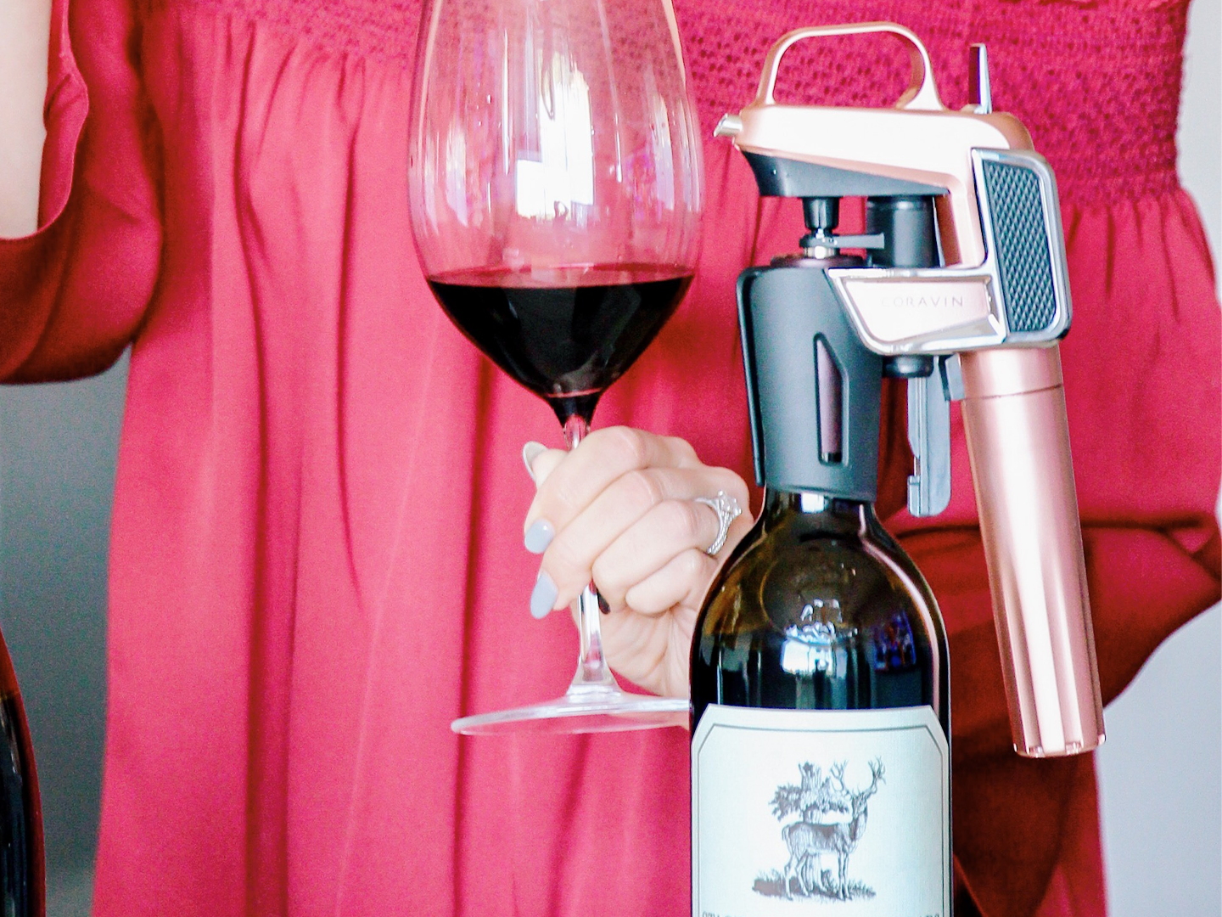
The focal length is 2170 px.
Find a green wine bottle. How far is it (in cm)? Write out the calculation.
Position in the image: (817, 648)
Opposite edges: (802, 260), (832, 911)
Apparent size = √((832 − 802)² + (911 − 260)²) = 652 px
Physical size ≈ 18.9 cm
Distance from the camera = focal length × physical size / apparent size = 2170 × 18.9 / 652 = 62.9 cm
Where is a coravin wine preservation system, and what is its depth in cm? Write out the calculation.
Position in the image: (942, 340)
Opposite edges: (821, 27), (1088, 749)
Apparent size = √((1088 − 821)² + (749 − 27)²) = 770 px
Physical size ≈ 22.3 cm
Distance from the camera = focal length × physical size / apparent size = 2170 × 22.3 / 770 = 62.8 cm
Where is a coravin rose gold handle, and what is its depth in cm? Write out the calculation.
Position in the image: (1034, 546)
Opposite edges: (1007, 347), (1061, 754)
Apparent size = √((1061 − 1007)² + (754 − 347)²) = 411 px
Physical size ≈ 12.0 cm
Distance from the camera = focal length × physical size / apparent size = 2170 × 12.0 / 411 = 63.4 cm
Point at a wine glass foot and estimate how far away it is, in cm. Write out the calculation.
Position in the image: (582, 714)
Opposite edges: (453, 724), (690, 706)
Apparent size = √((690 − 453)² + (724 − 706)²) = 238 px
Physical size ≈ 7.9 cm
Distance from the camera = focal length × physical size / apparent size = 2170 × 7.9 / 238 = 72.0 cm
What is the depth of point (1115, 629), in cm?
87.0
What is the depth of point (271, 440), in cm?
88.7
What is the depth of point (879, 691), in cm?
62.5
